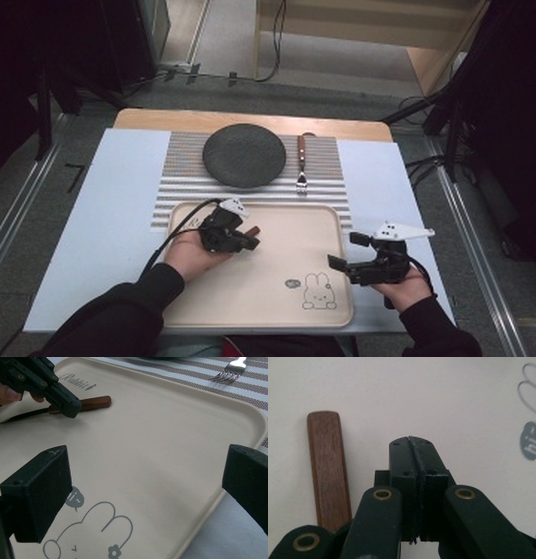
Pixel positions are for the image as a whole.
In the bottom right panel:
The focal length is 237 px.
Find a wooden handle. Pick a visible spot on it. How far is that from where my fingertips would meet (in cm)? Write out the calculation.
Where the fingertips would meet: pixel (405, 458), depth ≈ 11.2 cm
Wooden handle: pixel (329, 469), depth ≈ 10.9 cm
Forward = object depth - fingertip depth = 10.9 - 11.2 = -0.3 cm
Right of the fingertips ≈ -3.5 cm
Down from the fingertips ≈ 0.5 cm
Straight-line distance = √(forward² + right² + down²) = √((-0.3)² + (-3.5)² + 0.5²) = 3.5 cm
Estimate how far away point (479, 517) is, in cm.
6.2
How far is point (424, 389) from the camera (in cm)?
15.2
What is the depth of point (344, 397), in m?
0.134
